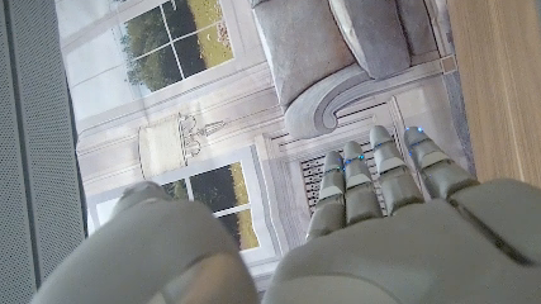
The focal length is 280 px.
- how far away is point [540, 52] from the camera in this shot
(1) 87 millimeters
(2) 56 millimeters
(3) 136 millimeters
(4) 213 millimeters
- 4
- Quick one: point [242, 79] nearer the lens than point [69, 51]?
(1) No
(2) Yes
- 2
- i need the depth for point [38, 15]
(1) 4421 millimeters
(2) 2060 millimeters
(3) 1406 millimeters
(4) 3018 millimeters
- 3
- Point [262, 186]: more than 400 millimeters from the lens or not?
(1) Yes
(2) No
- 1
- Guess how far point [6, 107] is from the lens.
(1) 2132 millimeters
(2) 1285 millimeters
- 2
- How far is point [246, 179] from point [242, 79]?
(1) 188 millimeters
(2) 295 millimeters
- 1
